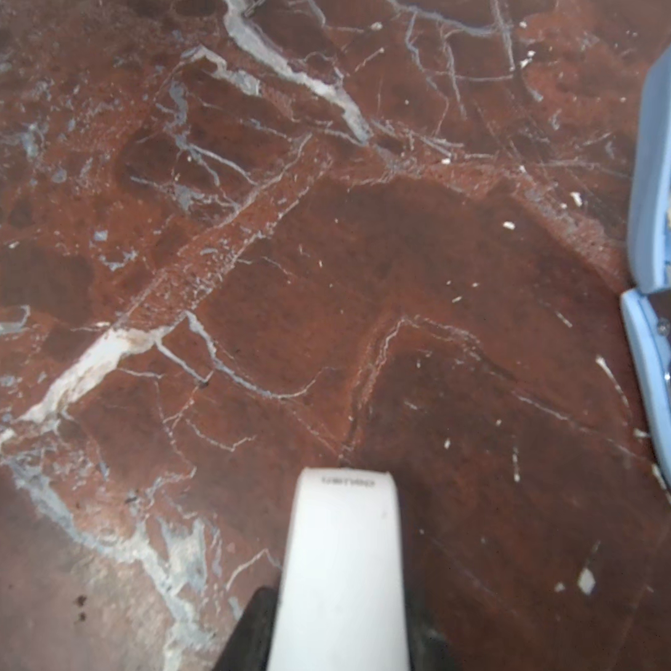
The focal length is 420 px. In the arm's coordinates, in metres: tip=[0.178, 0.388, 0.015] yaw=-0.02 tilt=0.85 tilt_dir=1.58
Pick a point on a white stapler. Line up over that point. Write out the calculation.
White stapler: at (343, 535)
Where the gripper would land: (326, 607)
Offset right in the image ≈ 0.004 m
Offset up in the image ≈ 0.013 m
Image right, in the arm's axes = (cos(yaw), sin(yaw)) = (cos(-0.02), sin(-0.02)) = (1.000, -0.020)
Image up, in the arm's axes = (-sin(yaw), cos(yaw)) = (0.020, 1.000)
Move = offset right × image right + offset up × image up = 0.004 × (1.000, -0.020) + 0.013 × (0.020, 1.000) = (0.004, 0.013) m
Target = tip + move = (0.178, 0.388) + (0.004, 0.013) = (0.182, 0.401) m
Length of the move = √(0.004² + 0.013²) = 0.014 m
Already lined up (within 0.02 m)? 0.014 < 0.02, so yes
